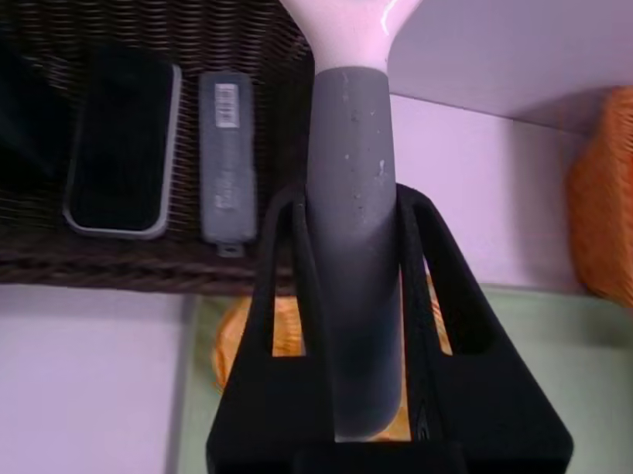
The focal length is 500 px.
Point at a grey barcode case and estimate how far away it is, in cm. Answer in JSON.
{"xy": [226, 152], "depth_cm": 35.3}
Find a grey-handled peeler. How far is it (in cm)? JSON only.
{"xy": [350, 114], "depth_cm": 11.7}
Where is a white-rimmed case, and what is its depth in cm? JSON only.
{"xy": [121, 146], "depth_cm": 33.2}
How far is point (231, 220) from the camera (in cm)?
33.7
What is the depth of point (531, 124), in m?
0.465
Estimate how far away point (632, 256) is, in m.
0.368
